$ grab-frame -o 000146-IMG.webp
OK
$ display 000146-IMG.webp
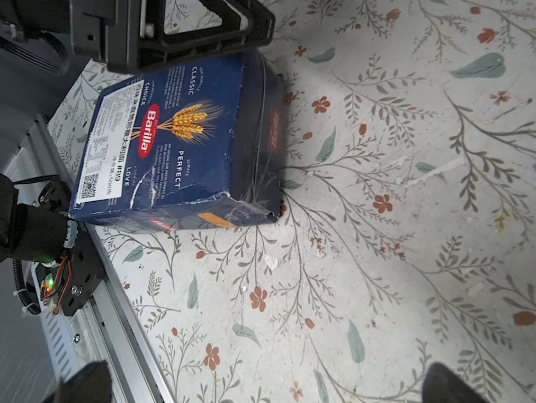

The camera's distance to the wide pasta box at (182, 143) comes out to 26.0 centimeters.
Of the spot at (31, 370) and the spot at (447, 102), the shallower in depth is the spot at (447, 102).
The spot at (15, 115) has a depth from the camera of 58.9 centimeters.
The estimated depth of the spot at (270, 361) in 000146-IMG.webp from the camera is 24.8 centimeters.
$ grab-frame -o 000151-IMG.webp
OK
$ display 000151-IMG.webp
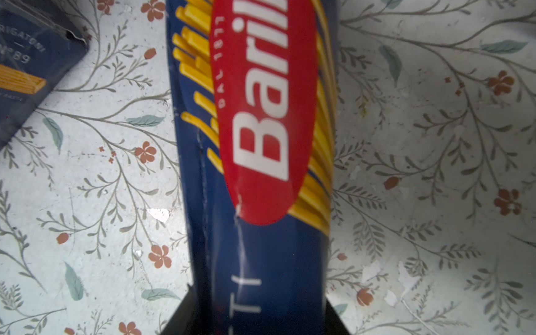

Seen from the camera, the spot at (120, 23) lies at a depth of 14.3 centimeters.
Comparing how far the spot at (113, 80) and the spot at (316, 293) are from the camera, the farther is the spot at (113, 80).
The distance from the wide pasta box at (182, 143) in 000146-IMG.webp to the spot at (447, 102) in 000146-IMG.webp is 20.6 centimeters.
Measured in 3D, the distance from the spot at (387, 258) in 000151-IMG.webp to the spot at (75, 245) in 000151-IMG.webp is 23.5 centimeters.
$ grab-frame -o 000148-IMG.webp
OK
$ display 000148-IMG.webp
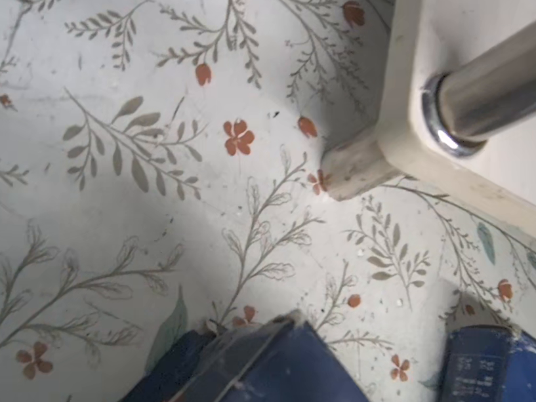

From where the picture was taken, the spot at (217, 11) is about 22.2 centimeters away.
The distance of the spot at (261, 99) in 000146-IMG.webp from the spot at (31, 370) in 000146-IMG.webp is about 41.7 centimeters.
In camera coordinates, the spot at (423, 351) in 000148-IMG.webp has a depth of 23.3 centimeters.
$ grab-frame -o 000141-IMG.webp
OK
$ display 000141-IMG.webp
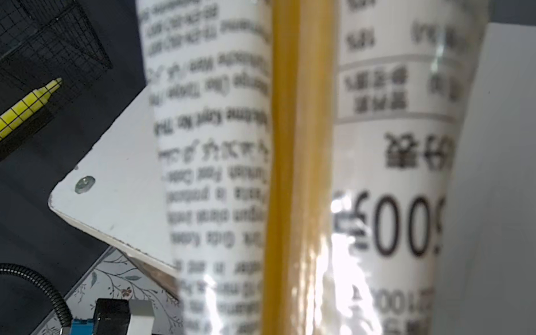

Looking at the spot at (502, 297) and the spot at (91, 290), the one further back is the spot at (91, 290).
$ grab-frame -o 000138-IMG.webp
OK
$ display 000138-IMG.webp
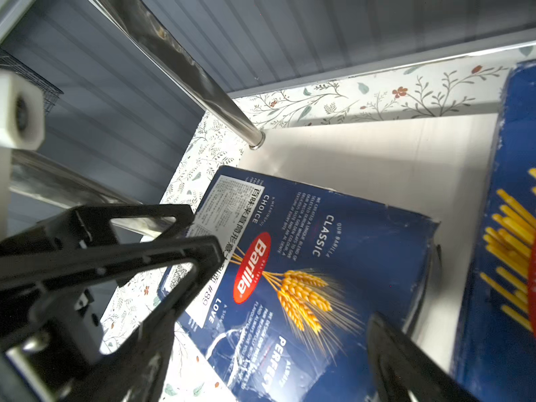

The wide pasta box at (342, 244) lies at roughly 14.1 centimeters from the camera.
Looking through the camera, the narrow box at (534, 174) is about 12.4 centimeters away.
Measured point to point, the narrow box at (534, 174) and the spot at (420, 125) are 10.0 centimeters apart.
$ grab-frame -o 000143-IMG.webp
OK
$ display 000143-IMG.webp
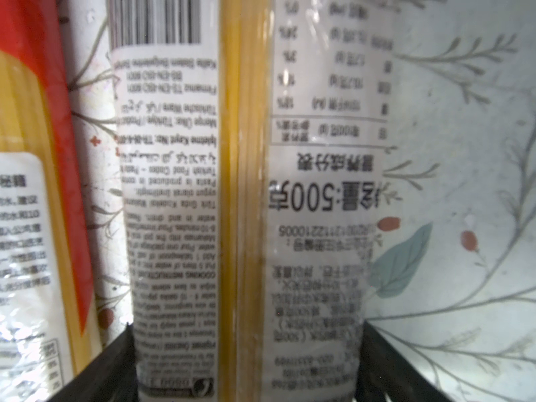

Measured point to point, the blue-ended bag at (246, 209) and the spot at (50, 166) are 7.3 centimeters apart.
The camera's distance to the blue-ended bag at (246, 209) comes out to 6.4 centimeters.
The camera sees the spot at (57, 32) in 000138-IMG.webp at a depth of 44.2 centimeters.
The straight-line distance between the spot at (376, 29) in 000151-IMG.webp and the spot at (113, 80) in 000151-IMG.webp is 18.9 centimeters.
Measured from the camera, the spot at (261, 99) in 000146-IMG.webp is 26.4 centimeters away.
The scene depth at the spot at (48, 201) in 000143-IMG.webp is 7.4 centimeters.
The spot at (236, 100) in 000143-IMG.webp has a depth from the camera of 6.1 centimeters.
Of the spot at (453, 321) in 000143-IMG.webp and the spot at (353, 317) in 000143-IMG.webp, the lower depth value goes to the spot at (353, 317) in 000143-IMG.webp.
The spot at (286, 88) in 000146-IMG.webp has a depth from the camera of 31.1 centimeters.
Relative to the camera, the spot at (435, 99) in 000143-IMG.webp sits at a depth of 8.4 centimeters.
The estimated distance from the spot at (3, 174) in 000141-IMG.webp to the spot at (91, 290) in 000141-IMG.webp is 20.0 centimeters.
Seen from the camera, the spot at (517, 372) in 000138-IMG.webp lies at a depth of 10.3 centimeters.
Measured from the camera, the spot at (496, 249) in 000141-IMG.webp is 14.0 centimeters away.
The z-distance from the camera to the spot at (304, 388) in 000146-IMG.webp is 23.0 centimeters.
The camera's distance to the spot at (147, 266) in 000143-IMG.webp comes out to 6.4 centimeters.
